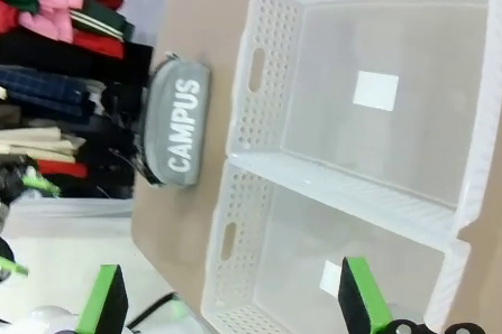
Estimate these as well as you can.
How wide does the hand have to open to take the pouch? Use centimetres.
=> 10.4 centimetres.
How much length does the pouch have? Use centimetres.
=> 20.4 centimetres.
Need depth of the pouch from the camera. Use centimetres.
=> 65.0 centimetres.
